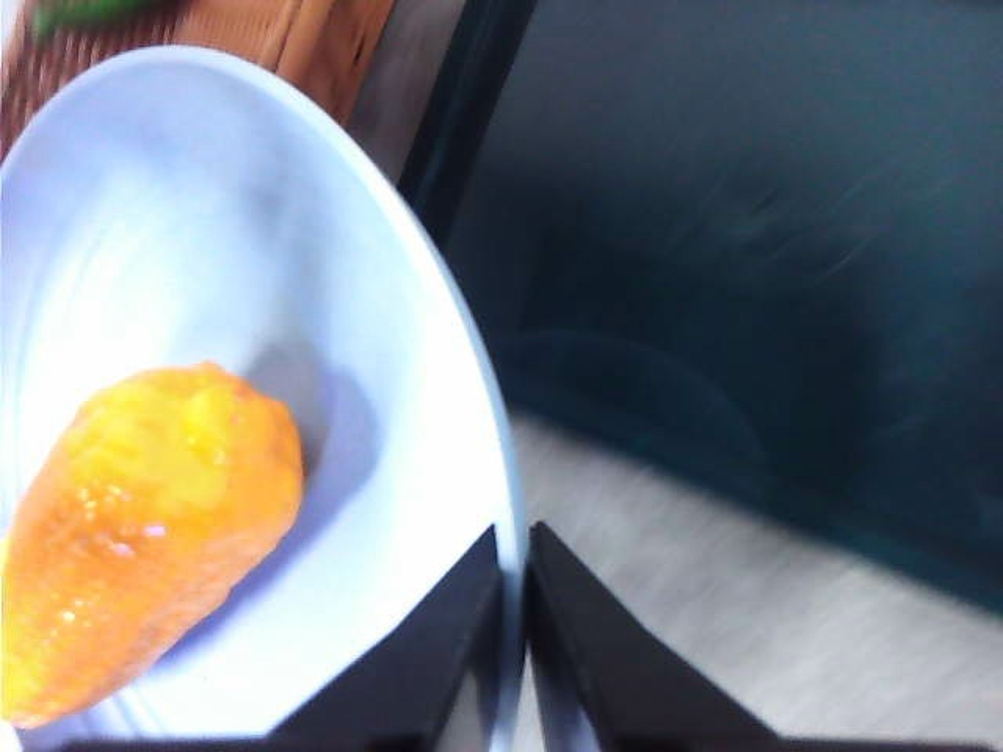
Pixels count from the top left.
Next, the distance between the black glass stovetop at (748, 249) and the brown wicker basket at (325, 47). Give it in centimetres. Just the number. 17.0
